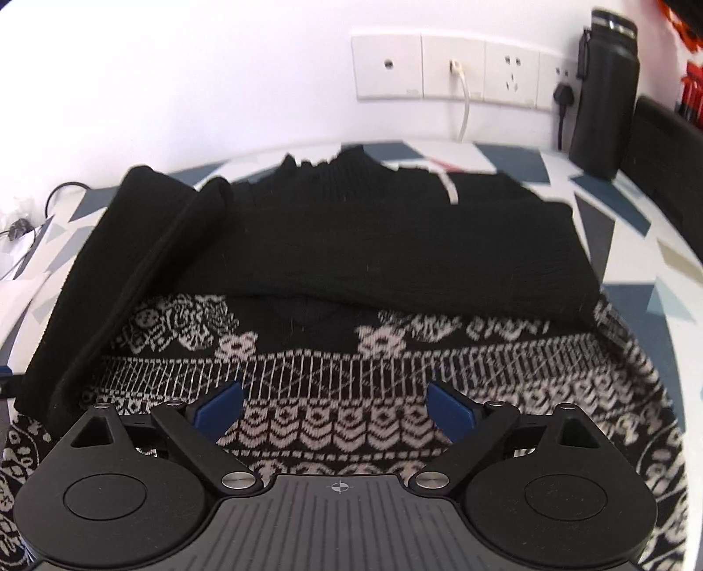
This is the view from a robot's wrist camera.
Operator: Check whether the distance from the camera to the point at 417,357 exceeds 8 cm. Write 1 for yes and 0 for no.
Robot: 1
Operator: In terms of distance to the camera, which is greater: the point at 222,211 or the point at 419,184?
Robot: Of the point at 222,211 and the point at 419,184, the one farther from the camera is the point at 419,184.
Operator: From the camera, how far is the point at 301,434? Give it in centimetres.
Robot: The distance between the lens and the point at 301,434 is 15.4 cm.
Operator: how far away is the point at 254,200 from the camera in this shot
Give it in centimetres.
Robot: From the look of it, the point at 254,200 is 30.3 cm from the camera.
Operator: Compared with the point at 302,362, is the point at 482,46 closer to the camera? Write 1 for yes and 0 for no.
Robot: 0
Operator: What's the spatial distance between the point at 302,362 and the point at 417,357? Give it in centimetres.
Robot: In the real scene, the point at 302,362 and the point at 417,357 are separated by 6.4 cm, point to point.
